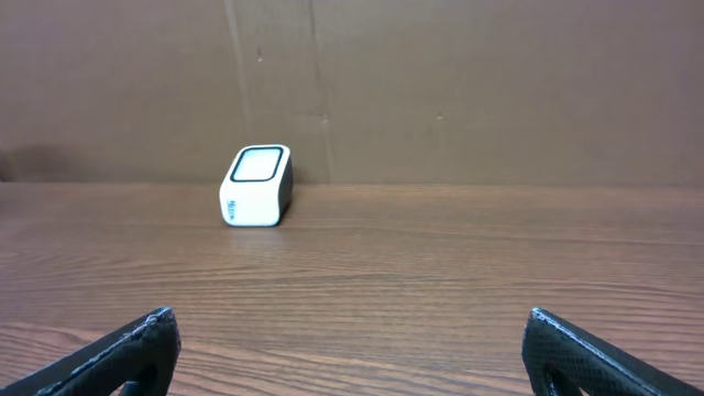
Operator: I'm aiming for the white barcode scanner: left or right from here? Tell me briefly.
Robot: Going by the photo, left.
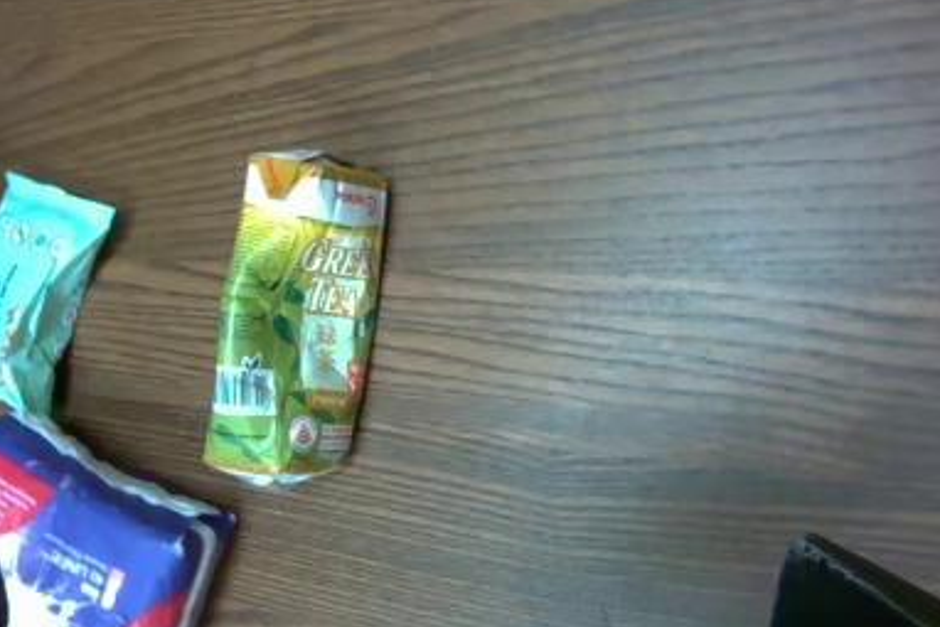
Operator: I'm aiming for the teal packet: left or right from here? Tell me briefly.
Robot: Going by the photo, left.
